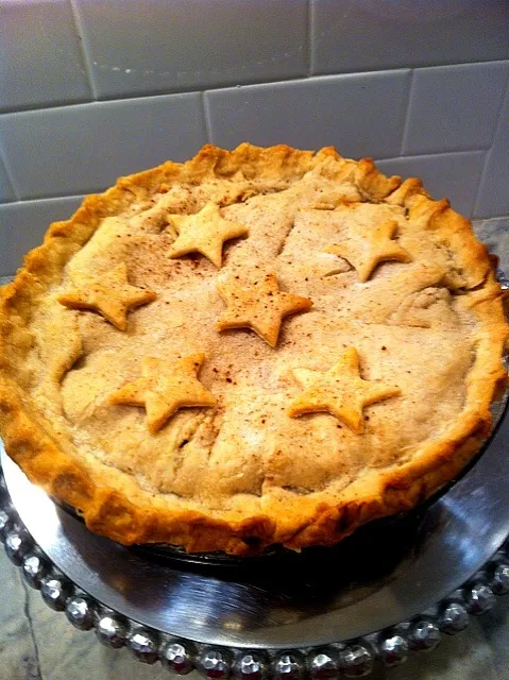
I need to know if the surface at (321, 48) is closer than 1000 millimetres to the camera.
Yes
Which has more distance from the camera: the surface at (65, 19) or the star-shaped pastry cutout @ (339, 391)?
surface at (65, 19)
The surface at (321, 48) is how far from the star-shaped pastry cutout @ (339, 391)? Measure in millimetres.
260
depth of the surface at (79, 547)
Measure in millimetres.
530
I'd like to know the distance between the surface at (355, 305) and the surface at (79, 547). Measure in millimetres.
196
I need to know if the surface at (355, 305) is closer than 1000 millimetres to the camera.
Yes
